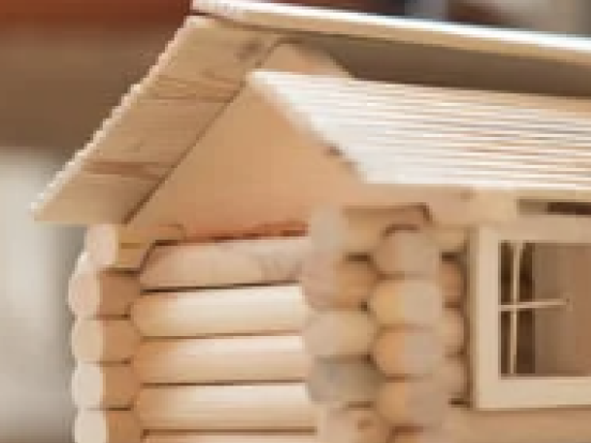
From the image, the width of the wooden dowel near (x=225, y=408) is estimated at 0.015 m.
